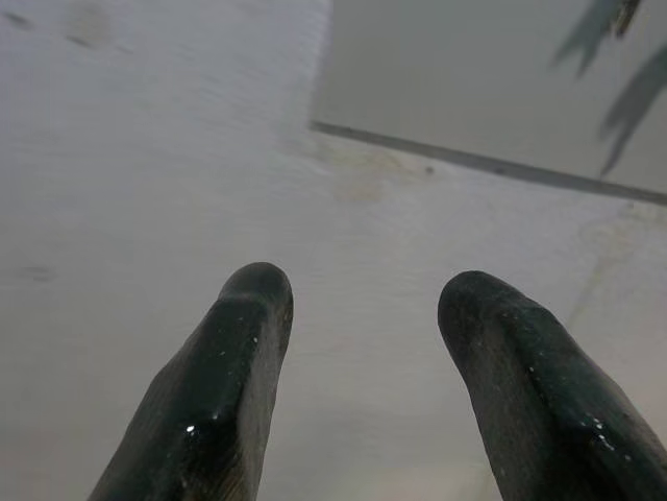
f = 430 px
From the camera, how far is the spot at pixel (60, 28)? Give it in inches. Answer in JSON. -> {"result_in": 9.7}
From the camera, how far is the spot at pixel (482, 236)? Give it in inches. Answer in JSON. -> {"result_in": 13.0}
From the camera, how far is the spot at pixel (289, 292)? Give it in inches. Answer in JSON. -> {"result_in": 3.9}
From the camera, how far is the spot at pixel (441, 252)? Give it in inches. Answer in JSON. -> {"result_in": 13.2}
